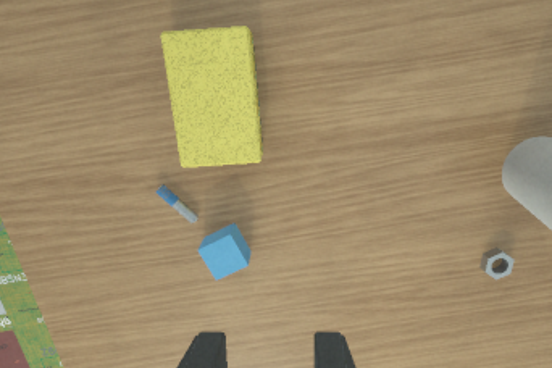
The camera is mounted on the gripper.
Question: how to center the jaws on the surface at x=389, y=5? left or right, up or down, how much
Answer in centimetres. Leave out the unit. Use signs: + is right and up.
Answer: [8.5, 15.6]

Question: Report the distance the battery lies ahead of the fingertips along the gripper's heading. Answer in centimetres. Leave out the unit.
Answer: 25.5

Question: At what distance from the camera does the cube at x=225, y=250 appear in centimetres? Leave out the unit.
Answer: 38.9

